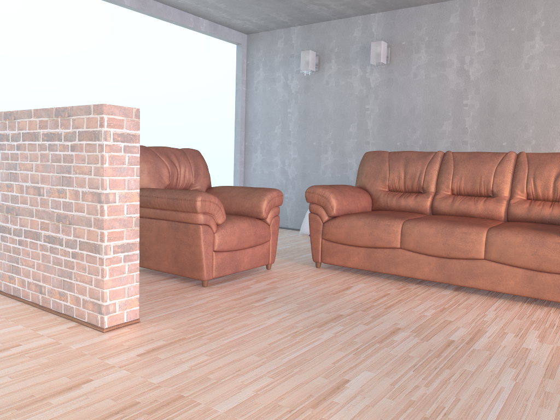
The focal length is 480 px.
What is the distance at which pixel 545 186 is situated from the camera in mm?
3487

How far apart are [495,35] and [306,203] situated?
2676 millimetres

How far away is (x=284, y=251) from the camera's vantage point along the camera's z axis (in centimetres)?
455

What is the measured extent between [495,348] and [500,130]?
2.95 meters

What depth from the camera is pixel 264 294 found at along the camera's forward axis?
3.02 meters

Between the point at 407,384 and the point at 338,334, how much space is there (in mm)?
550

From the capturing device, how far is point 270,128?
6155 mm

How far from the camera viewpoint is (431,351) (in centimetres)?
216

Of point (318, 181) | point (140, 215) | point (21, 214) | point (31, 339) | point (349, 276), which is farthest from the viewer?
point (318, 181)

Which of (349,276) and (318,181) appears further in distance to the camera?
(318,181)

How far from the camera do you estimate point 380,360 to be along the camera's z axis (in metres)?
2.05

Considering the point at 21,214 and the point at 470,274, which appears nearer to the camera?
the point at 21,214

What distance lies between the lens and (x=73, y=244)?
2382mm

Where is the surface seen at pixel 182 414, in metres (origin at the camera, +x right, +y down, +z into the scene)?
(-0.31, 0.66, 1.56)

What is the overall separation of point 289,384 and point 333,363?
0.90 ft

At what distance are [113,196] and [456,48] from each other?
3.88 m

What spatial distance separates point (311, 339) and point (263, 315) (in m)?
0.41

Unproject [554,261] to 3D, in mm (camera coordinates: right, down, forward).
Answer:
(1604, 302, 2837)

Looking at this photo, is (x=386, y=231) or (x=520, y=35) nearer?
(x=386, y=231)

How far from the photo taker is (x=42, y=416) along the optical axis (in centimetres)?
152

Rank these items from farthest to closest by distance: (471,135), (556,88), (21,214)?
(471,135) → (556,88) → (21,214)

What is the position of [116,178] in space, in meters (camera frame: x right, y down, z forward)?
(-0.76, -0.15, 2.26)

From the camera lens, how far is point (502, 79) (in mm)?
4560
